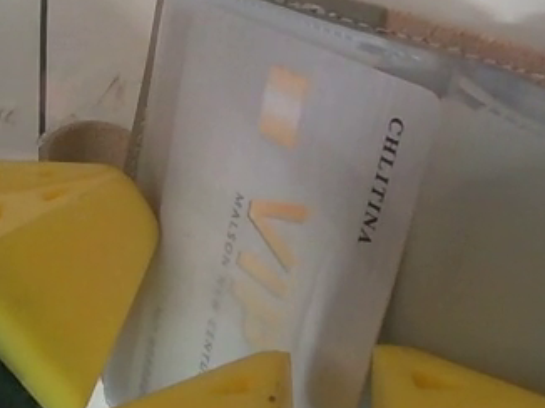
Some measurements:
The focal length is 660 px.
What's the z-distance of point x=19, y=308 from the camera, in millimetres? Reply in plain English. Point x=19, y=308 lies at roughly 102 millimetres from the camera.
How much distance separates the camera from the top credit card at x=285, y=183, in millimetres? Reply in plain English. Measured from the camera, the top credit card at x=285, y=183 is 103 millimetres away.
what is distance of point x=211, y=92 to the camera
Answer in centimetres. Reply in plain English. The distance from the camera to point x=211, y=92 is 11.4 centimetres.
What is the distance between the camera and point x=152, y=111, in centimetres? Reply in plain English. The camera sees point x=152, y=111 at a depth of 12.8 centimetres.
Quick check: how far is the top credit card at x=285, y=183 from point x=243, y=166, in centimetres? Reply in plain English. The Euclidean distance from the top credit card at x=285, y=183 to point x=243, y=166 measures 1.0 centimetres.
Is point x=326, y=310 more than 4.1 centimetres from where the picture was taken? Yes
